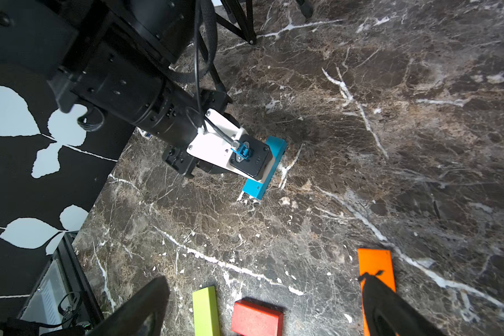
- What's the remaining forward stroke to the orange block located at [375, 262]?
A) 0.072 m
B) 0.038 m
- A
- how far left-right is the orange block located at [375, 262] relative to the hand
A) left: 0.112 m
B) right: 0.112 m
- B
